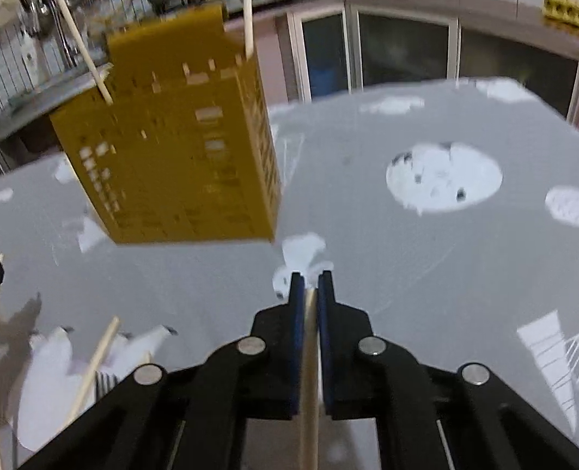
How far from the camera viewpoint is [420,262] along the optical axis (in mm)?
221

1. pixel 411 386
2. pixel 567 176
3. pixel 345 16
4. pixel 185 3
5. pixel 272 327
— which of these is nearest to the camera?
pixel 411 386

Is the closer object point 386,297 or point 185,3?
point 386,297

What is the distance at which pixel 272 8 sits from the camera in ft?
3.51

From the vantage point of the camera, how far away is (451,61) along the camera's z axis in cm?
102.0

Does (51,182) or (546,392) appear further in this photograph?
(51,182)

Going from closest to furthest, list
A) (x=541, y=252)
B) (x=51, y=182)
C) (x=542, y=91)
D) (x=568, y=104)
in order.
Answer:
(x=541, y=252) → (x=51, y=182) → (x=568, y=104) → (x=542, y=91)

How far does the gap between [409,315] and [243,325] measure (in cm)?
10.4

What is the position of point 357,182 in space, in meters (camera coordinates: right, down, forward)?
(0.059, -0.046, 0.287)

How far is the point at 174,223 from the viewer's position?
256mm

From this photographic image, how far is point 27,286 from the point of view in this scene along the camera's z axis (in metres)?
0.26

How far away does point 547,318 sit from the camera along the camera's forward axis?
167 mm

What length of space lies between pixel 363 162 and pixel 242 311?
0.18 meters

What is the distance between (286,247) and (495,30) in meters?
1.09

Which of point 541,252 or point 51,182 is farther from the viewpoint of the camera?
point 51,182

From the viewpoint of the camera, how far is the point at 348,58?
139.8 centimetres

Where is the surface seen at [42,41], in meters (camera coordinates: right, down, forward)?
(-1.098, -0.781, 0.971)

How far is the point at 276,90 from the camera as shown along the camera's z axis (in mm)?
1344

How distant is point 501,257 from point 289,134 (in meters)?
0.25

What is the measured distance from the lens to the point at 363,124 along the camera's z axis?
0.35m

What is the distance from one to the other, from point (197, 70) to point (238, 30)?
3.384 ft

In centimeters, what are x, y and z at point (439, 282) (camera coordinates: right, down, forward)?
(9.9, 3.4, 20.7)

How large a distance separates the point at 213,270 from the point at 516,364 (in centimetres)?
21.6
